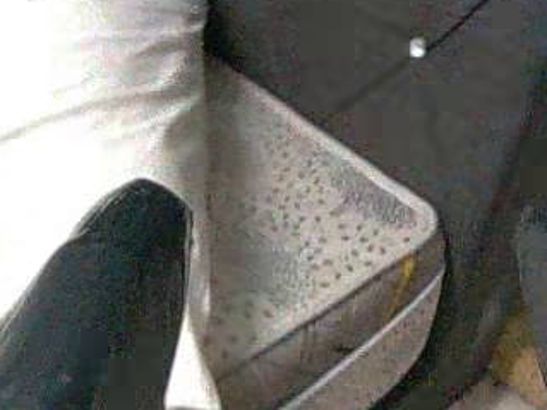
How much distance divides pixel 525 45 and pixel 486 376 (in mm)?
630

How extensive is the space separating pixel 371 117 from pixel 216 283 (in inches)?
10.45

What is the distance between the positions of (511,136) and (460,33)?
0.10m

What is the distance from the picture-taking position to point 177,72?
645 millimetres

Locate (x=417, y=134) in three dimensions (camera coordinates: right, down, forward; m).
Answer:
(0.149, -0.072, 0.719)

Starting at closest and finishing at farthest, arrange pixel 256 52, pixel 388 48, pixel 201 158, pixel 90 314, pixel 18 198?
pixel 90 314, pixel 18 198, pixel 201 158, pixel 388 48, pixel 256 52

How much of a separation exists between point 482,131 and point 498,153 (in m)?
0.03

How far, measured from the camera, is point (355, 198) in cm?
73.3

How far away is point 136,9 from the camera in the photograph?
688 mm

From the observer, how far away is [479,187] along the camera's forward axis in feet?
2.25

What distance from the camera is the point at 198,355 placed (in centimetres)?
48.8

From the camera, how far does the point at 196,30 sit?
28.89 inches

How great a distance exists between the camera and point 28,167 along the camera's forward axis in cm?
50.8

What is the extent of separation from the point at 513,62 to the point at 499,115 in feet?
0.17

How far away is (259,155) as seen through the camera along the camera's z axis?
765 millimetres

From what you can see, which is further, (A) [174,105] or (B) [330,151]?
(B) [330,151]

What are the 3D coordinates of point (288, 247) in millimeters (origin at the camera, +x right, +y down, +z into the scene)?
(15, 41, 669)

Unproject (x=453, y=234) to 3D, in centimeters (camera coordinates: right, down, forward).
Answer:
(18.9, 3.1, 73.0)

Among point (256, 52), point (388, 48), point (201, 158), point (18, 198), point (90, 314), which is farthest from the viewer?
point (256, 52)

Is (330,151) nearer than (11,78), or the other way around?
(11,78)

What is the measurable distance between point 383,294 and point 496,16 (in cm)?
27.2

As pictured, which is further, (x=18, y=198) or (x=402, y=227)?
(x=402, y=227)

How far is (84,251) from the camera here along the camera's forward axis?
2.99 inches
